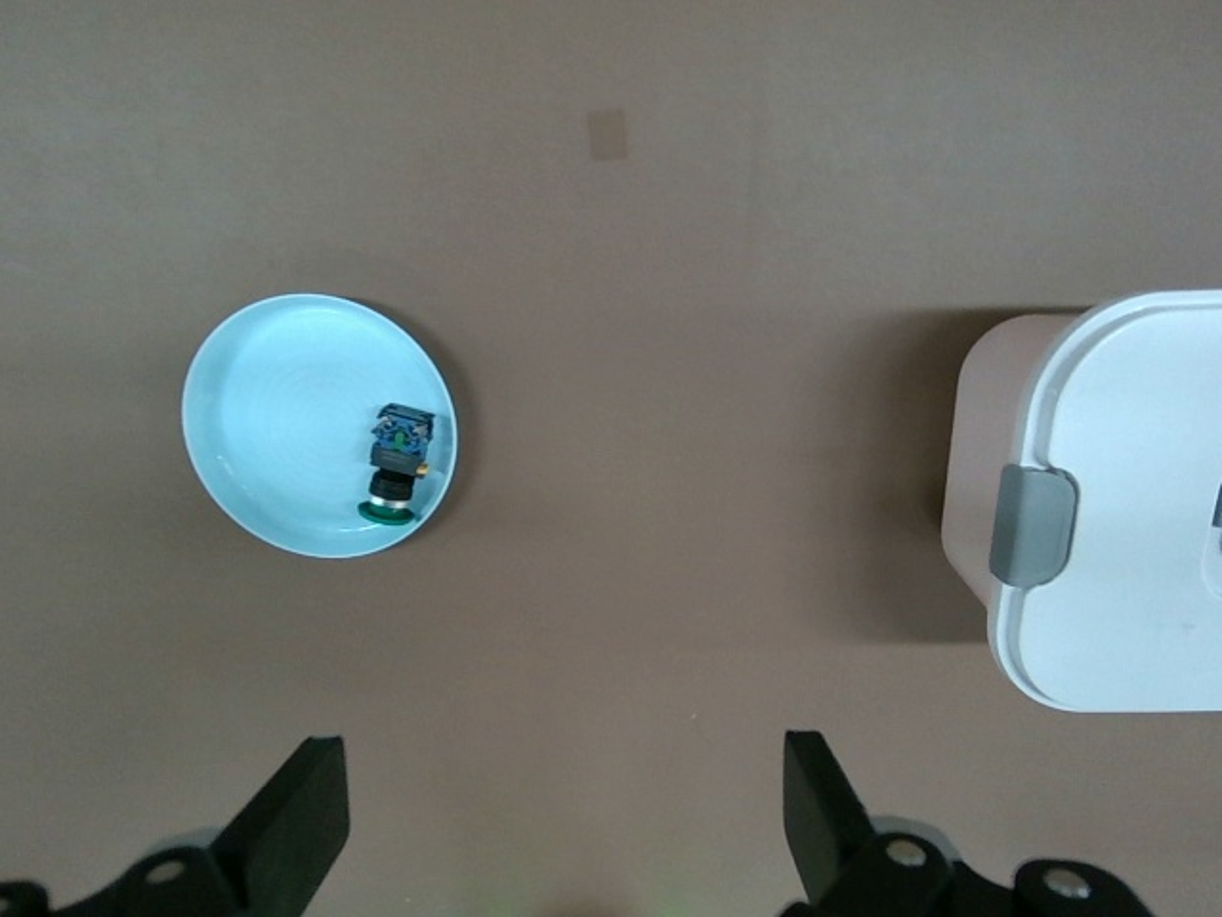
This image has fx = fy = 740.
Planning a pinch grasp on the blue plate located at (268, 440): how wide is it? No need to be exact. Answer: Best guess: 18 centimetres.
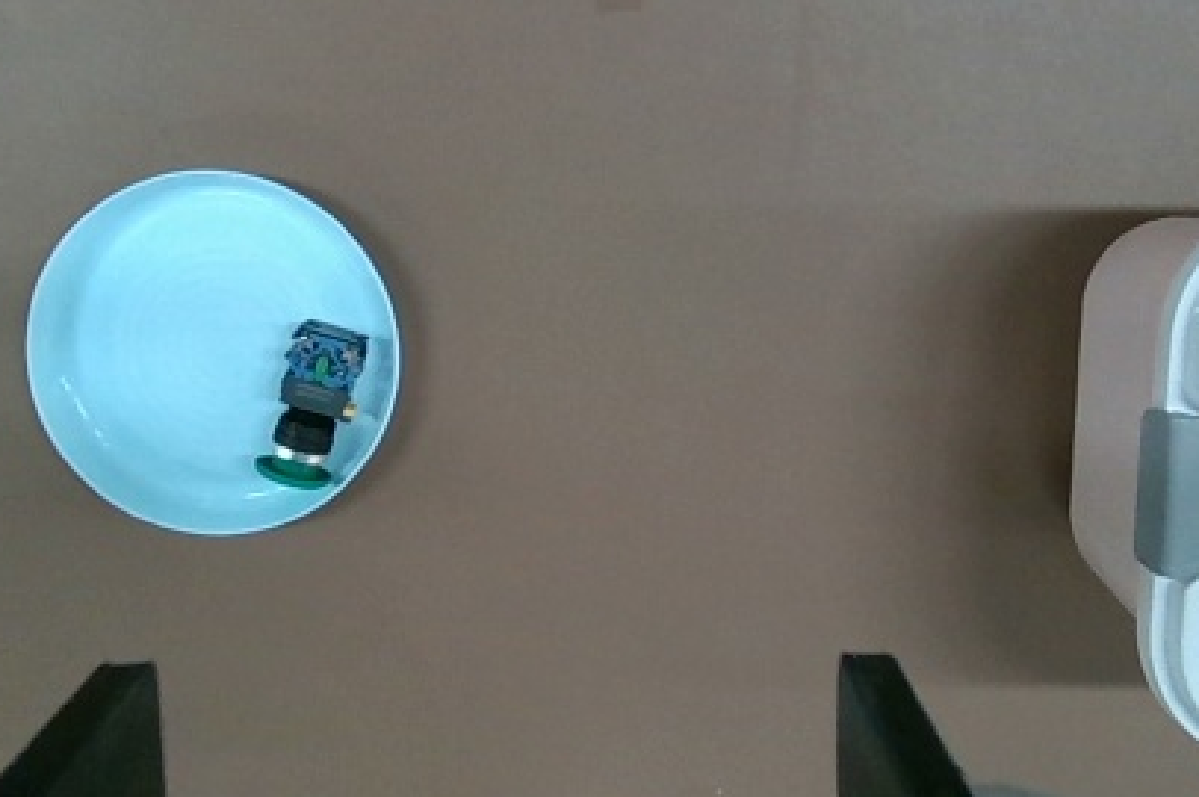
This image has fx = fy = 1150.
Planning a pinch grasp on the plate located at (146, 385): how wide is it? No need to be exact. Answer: Best guess: 18 centimetres.
